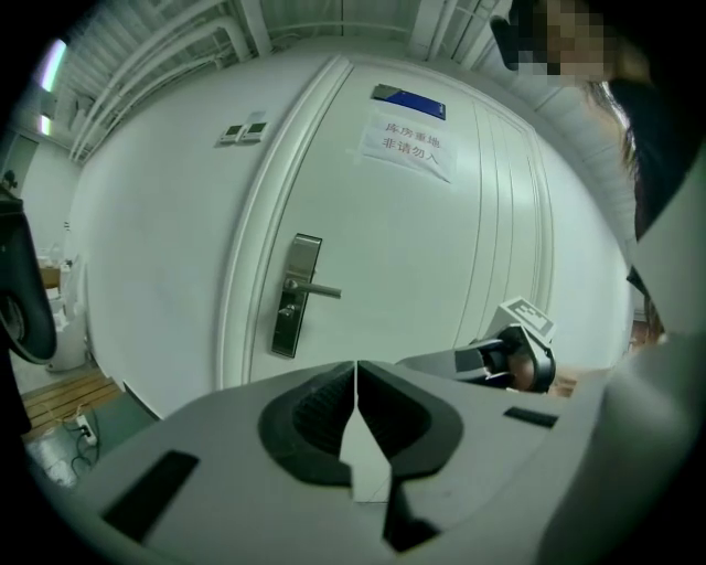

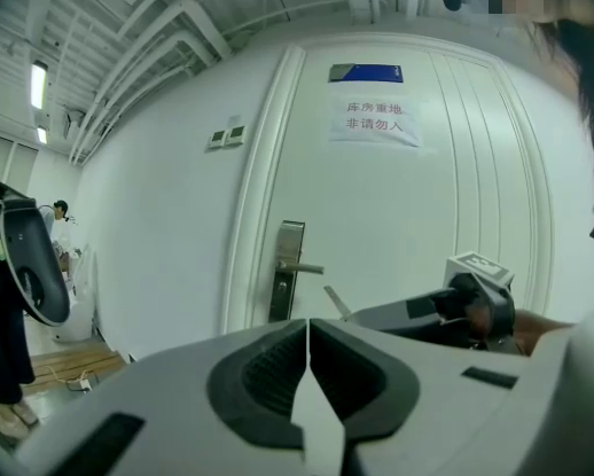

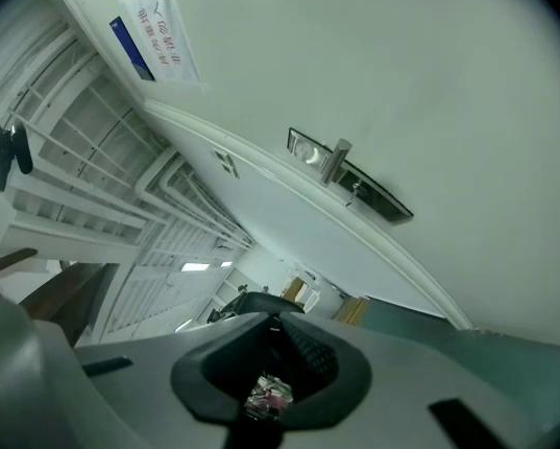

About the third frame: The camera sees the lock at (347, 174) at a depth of 327 mm.
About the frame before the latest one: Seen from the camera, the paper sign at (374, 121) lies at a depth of 450 mm.
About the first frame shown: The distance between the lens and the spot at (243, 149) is 405 mm.
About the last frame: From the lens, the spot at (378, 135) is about 216 mm away.
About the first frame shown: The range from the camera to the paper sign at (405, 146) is 415 mm.
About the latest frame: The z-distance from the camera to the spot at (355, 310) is 1475 mm.
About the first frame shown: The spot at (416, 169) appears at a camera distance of 416 mm.
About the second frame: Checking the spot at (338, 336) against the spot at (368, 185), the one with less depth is the spot at (338, 336).
